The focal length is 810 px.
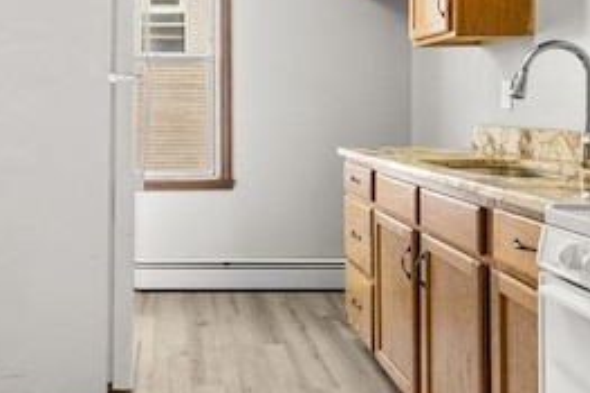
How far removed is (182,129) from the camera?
15.8 feet

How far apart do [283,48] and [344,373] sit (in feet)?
6.74

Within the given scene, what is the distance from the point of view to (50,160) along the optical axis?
2931 millimetres

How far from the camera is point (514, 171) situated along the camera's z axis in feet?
9.29

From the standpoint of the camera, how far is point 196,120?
483 cm

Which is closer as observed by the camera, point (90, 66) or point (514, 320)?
point (514, 320)

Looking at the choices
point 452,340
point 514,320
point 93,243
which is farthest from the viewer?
point 93,243

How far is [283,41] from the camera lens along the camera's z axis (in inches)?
187

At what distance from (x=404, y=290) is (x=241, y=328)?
1.35m

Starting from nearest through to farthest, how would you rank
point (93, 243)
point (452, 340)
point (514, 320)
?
point (514, 320)
point (452, 340)
point (93, 243)

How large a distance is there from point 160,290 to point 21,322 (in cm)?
186

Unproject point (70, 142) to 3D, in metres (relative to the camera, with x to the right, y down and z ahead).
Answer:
(-0.84, -0.20, 2.94)

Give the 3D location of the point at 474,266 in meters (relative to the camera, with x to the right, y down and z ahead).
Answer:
(0.46, 0.18, 2.30)

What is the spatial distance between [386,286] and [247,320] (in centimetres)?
125

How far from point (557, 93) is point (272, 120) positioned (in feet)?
6.53

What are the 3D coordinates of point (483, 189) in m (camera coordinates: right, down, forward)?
(0.47, -0.02, 2.17)

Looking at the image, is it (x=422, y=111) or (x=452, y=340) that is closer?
(x=452, y=340)

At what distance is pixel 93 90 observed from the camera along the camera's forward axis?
2.93 meters

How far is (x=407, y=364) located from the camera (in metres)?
2.96

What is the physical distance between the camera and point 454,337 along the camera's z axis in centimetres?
249

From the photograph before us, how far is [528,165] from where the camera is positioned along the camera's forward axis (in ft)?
10.2

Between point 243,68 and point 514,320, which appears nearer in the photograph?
point 514,320

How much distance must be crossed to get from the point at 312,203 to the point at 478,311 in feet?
8.60
